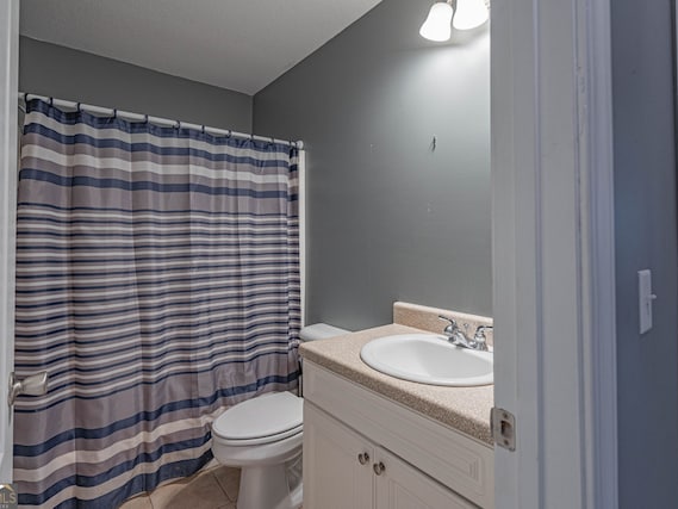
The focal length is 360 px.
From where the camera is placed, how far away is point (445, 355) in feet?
4.18

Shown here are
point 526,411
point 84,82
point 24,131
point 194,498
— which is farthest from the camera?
point 84,82

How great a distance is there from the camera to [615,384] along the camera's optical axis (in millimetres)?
487

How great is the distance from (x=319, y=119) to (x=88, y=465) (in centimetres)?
205

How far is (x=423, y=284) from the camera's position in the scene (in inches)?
60.5

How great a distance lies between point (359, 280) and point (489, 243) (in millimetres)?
691

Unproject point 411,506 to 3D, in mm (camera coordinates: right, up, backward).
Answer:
(185, -644, -928)

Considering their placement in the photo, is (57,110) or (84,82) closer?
(57,110)

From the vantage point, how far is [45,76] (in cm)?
194

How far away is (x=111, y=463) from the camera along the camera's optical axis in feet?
5.18

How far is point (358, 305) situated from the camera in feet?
6.04

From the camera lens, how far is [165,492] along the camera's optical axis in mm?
1700

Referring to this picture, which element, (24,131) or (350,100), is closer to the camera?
(24,131)

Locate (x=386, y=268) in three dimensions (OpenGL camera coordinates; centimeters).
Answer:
(22, -7, -169)

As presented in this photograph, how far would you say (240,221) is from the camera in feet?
6.44

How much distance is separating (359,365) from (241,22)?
1819 millimetres

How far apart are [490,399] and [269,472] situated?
111 centimetres

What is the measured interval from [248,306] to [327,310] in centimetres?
45

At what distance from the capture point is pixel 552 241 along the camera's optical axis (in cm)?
48

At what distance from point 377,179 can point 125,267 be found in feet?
4.09

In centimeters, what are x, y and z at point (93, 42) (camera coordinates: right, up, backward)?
(-140, 121, -198)

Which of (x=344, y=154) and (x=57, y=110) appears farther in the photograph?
(x=344, y=154)

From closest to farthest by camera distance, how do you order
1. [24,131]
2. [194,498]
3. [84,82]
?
1. [24,131]
2. [194,498]
3. [84,82]
